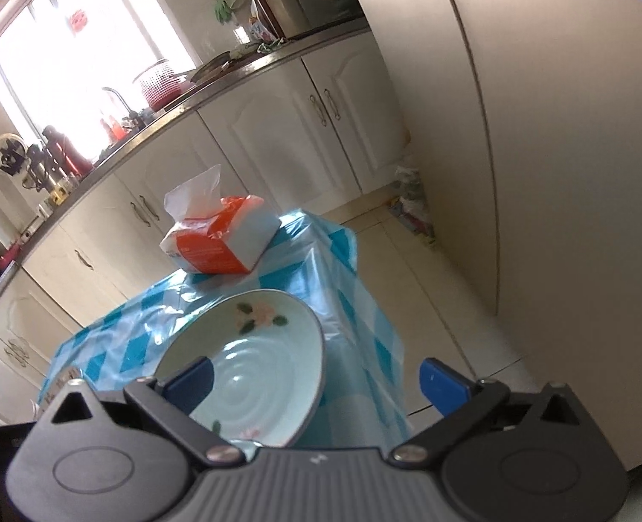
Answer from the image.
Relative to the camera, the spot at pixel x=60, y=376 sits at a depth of 26.1 cm.
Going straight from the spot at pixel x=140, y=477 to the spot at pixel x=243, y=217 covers 31.9 cm.
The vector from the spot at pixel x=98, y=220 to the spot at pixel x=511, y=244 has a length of 136.2 cm.
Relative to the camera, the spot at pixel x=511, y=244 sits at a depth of 50.1 cm.
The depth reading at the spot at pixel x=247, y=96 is 94.7 cm.
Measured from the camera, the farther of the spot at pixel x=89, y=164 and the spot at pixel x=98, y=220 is the spot at pixel x=89, y=164.
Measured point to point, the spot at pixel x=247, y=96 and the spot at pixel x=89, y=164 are 94.8 cm apart.
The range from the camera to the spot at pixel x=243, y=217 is 34.3 cm.
